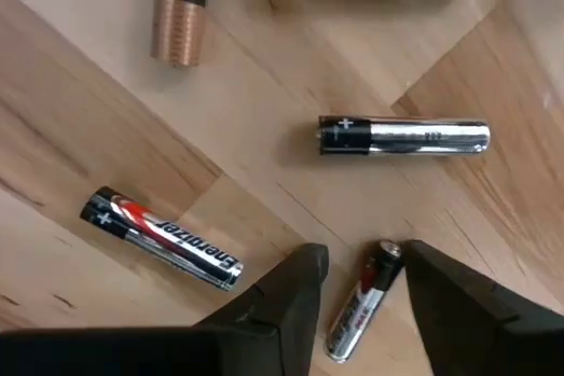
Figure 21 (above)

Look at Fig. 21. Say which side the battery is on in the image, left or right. left
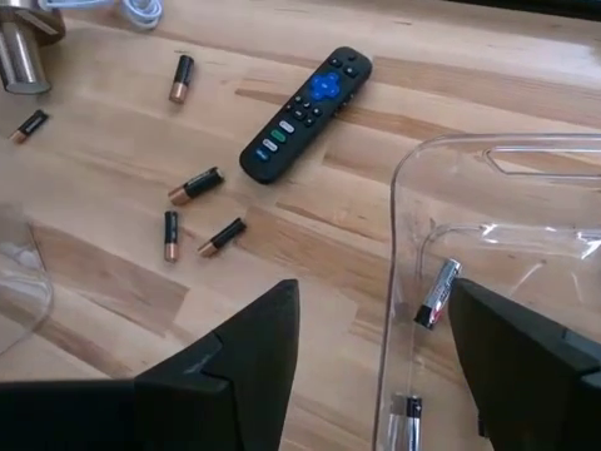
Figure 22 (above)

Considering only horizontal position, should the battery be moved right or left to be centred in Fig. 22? left
